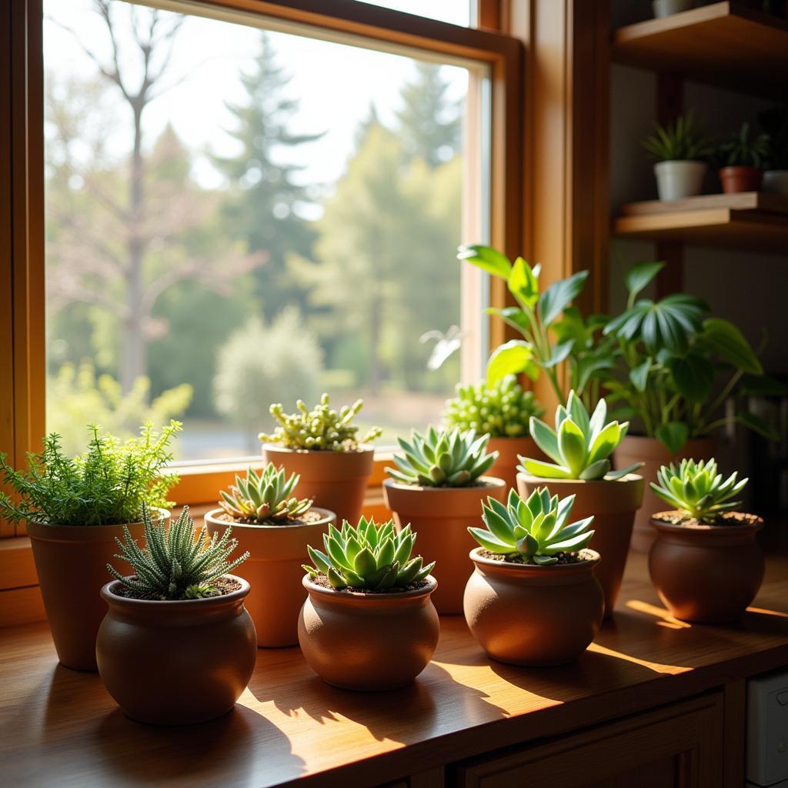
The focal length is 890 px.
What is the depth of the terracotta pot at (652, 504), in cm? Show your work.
Opposite edges: (712, 438), (636, 551)
Physical span ~ 26.3 cm
Span in pixels = sqrt((712 - 636)**2 + (551 - 438)**2) = 136 px
Distance = focal length * physical span / span in pixels = 890 * 26.3 / 136 = 172.1 cm
